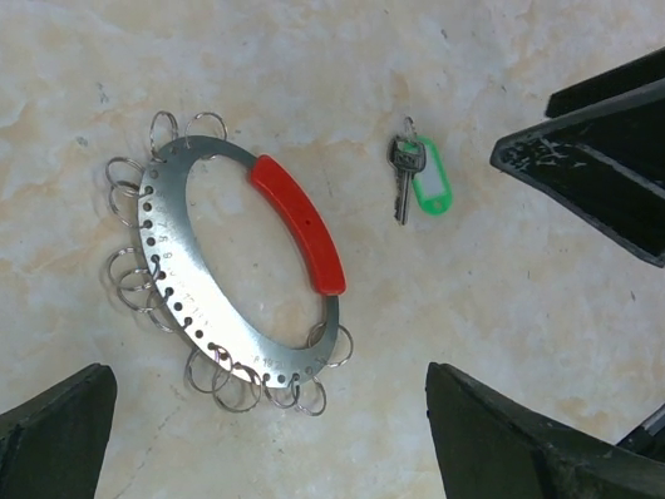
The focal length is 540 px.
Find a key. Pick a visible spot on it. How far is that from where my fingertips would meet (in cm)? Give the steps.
Where the fingertips would meet: at (269, 371), depth ~ 14.9 cm
Key: at (407, 157), depth ~ 31.9 cm
Forward = object depth - fingertip depth = 31.9 - 14.9 = 17.0 cm
Right of the fingertips ~ 8.1 cm
Down from the fingertips ~ -10.4 cm
Distance = sqrt(forward**2 + right**2 + down**2) = sqrt(17.0**2 + 8.1**2 + (-10.4)**2) = 21.5 cm
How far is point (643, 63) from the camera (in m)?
0.24
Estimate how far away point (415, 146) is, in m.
0.32
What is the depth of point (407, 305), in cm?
31.3
